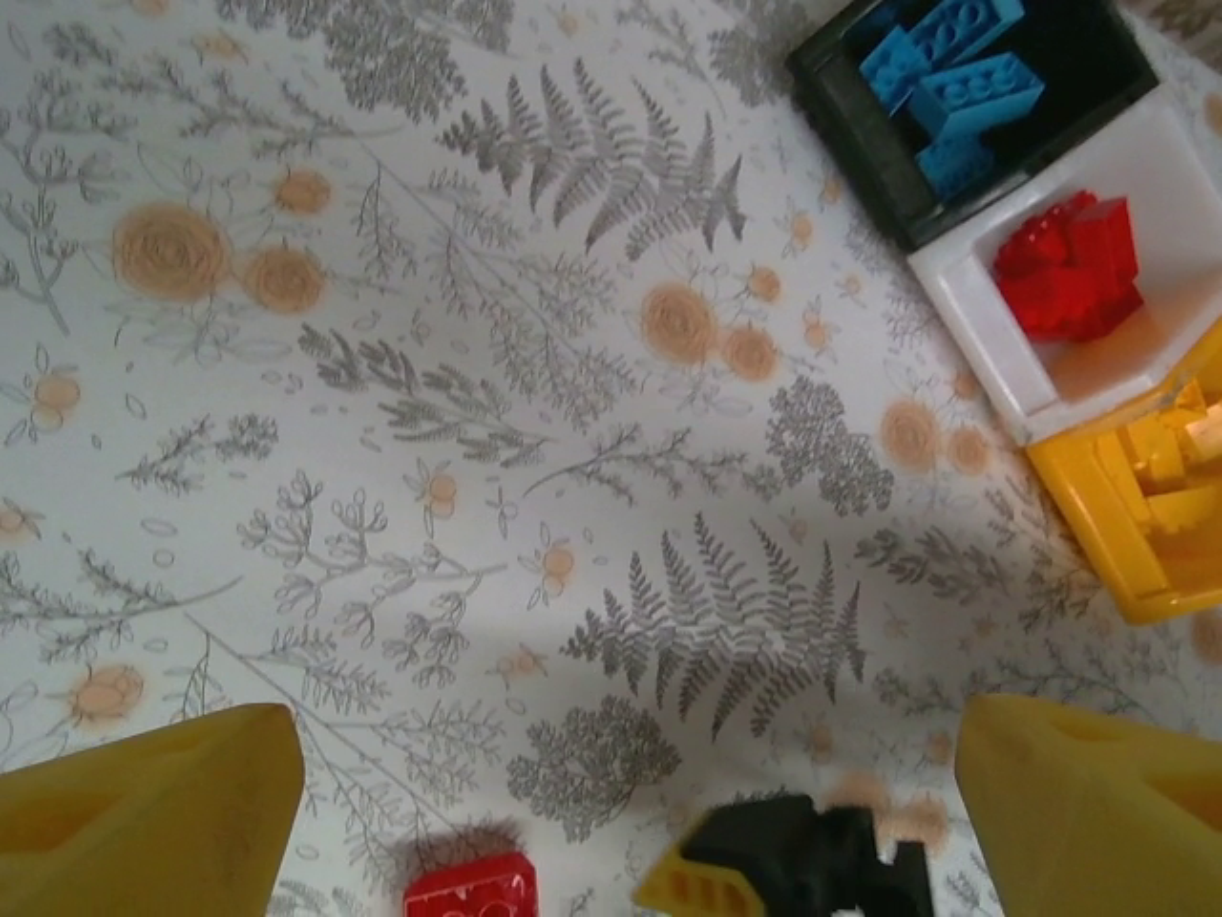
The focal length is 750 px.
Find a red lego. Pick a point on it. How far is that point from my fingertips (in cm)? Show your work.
Where the fingertips would meet: pixel (631, 732), depth: about 9.4 cm
Red lego: pixel (493, 887), depth: about 27.3 cm
Forward = object depth - fingertip depth = 27.3 - 9.4 = 17.9 cm
Right of the fingertips: about -4.8 cm
Down from the fingertips: about 12.4 cm
Total distance = sqrt(forward^2 + right^2 + down^2) = sqrt(17.9^2 + (-4.8)^2 + 12.4^2) = 22.3 cm
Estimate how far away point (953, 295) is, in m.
0.388
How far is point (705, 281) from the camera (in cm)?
37.2
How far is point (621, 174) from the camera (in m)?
0.364
